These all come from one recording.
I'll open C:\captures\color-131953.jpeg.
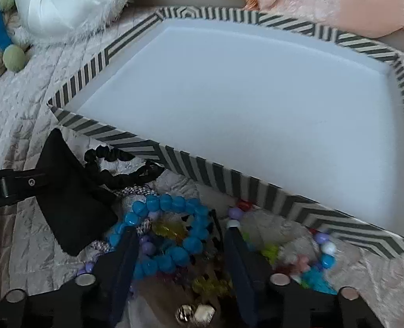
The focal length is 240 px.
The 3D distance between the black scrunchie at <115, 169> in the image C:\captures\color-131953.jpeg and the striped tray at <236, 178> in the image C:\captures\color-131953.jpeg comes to 0.113 m.
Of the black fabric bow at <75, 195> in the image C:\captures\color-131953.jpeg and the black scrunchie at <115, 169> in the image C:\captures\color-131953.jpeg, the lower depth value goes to the black fabric bow.
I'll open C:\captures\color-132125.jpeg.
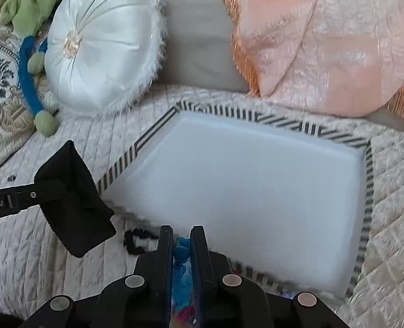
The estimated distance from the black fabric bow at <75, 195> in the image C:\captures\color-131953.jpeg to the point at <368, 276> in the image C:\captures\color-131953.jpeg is 0.211 m.
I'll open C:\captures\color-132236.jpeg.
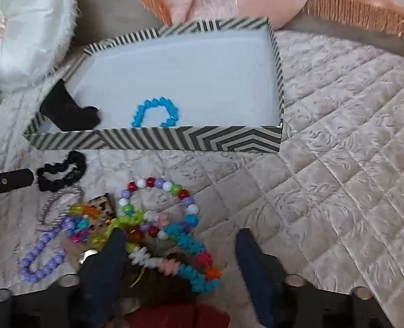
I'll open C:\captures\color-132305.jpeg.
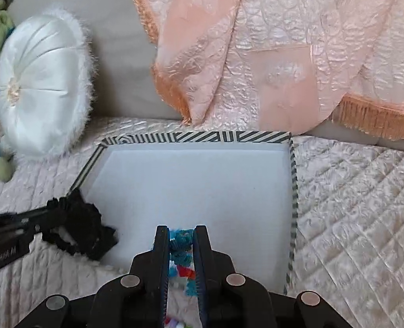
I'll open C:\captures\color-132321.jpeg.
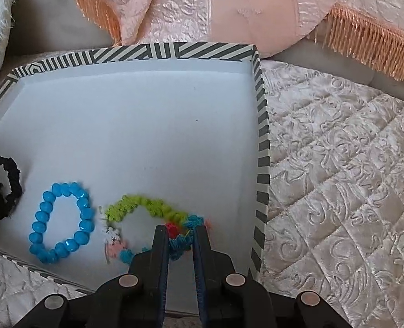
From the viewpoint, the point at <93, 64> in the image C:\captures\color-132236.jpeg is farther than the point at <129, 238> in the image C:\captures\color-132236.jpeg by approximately 0.218 m.
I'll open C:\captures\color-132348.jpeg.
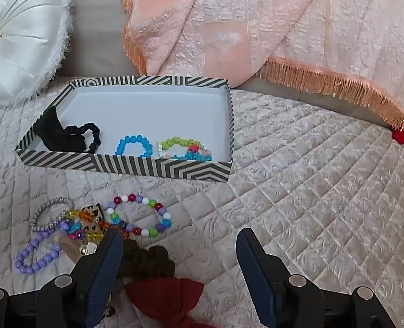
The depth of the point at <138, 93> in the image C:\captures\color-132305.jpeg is 0.511 m.
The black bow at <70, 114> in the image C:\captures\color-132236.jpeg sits 0.271 m from the camera.
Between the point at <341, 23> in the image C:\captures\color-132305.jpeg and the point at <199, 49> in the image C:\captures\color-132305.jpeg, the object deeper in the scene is the point at <199, 49> in the image C:\captures\color-132305.jpeg.
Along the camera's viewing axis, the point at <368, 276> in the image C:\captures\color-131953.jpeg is 0.123 m out.
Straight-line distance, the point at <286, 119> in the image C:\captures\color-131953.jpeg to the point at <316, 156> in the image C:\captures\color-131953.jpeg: 0.043 m.
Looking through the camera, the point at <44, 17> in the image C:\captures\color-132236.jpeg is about 0.343 m away.
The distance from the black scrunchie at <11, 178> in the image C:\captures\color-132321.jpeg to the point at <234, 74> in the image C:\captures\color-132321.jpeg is 0.238 m.
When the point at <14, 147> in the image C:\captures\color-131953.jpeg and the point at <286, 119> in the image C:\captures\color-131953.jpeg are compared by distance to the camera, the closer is the point at <286, 119> in the image C:\captures\color-131953.jpeg.
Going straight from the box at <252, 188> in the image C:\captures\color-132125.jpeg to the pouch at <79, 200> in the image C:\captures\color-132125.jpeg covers 0.206 m.
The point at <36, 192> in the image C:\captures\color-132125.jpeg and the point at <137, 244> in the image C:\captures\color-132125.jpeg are 0.152 m apart.
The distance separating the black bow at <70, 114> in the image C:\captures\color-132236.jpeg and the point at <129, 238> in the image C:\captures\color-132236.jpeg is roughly 0.190 m.
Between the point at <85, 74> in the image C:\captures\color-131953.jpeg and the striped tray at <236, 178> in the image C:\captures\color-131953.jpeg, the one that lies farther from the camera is the point at <85, 74> in the image C:\captures\color-131953.jpeg.
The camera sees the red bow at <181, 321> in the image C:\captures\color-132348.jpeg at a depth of 0.165 m.
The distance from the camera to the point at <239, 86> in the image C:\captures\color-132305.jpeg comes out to 0.370 m.
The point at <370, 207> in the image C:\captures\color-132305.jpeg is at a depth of 0.256 m.
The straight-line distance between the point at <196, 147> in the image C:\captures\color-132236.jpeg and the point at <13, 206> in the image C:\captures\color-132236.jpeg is 0.250 m.
